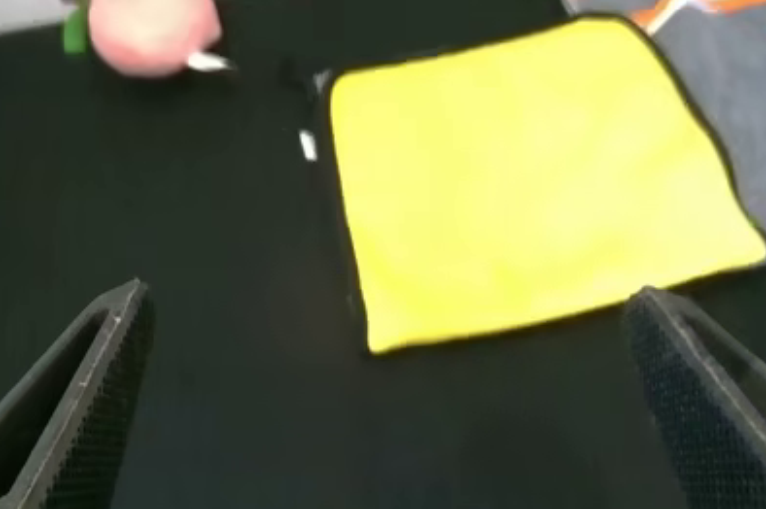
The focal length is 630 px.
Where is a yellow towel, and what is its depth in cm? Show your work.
Position in the image: (541, 199)
Opposite edges: (347, 220), (707, 136)
Apparent size = √((707 - 347)² + (220 - 136)²) = 370 px
Real size ≈ 28.7 cm
Distance = focal length × real size / apparent size = 630 × 28.7 / 370 = 48.9 cm
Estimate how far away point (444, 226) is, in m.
0.484
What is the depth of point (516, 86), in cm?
53.5
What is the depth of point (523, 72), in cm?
54.0
